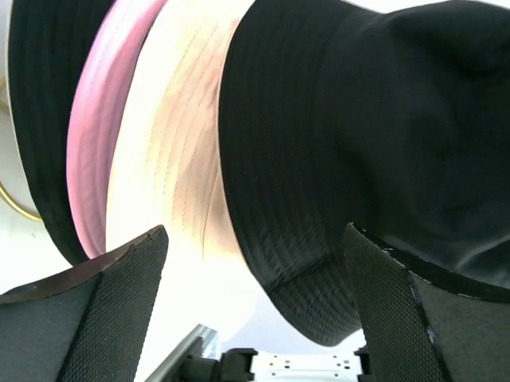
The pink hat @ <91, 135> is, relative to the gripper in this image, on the left.
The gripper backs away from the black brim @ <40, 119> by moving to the right.
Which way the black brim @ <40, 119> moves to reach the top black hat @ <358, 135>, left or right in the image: right.
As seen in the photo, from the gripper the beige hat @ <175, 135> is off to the left.
